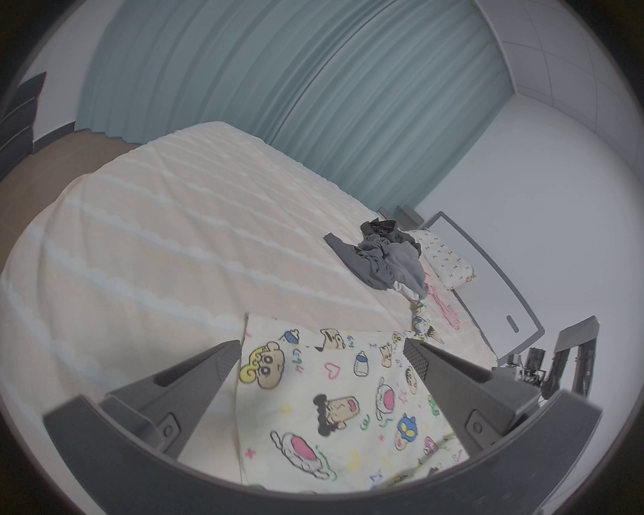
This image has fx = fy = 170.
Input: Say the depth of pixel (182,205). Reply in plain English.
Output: Relative to the camera, pixel (182,205) sits at a depth of 21.5cm.
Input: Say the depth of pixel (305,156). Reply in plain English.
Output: Relative to the camera, pixel (305,156) sits at a depth of 119.9cm.
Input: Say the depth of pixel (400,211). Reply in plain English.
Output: Relative to the camera, pixel (400,211) sits at a depth of 184.3cm.
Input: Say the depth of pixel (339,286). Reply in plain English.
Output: Relative to the camera, pixel (339,286) sits at a depth of 32.5cm.
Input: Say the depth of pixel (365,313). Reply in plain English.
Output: Relative to the camera, pixel (365,313) sits at a depth of 31.1cm.
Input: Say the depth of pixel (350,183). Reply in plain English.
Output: Relative to the camera, pixel (350,183) sits at a depth of 146.3cm.
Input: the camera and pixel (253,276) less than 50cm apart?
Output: Yes.
